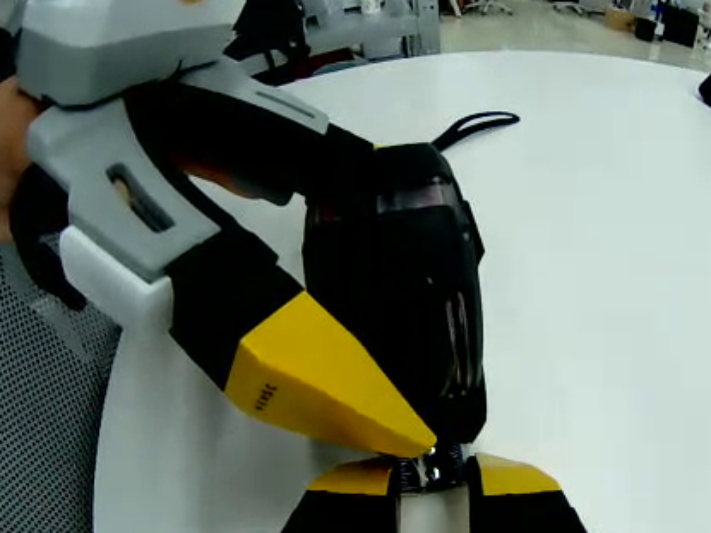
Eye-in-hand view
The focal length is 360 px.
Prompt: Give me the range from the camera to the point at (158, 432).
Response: It's roughly 15.3 centimetres from the lens.

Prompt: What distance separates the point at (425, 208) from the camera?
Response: I'd estimate 8.2 centimetres.

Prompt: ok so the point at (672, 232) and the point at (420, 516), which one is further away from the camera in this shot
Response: The point at (672, 232) is the farther one.

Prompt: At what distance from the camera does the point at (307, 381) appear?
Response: That's 6.8 centimetres.

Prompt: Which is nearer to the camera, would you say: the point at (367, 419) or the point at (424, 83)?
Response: It's the point at (367, 419).

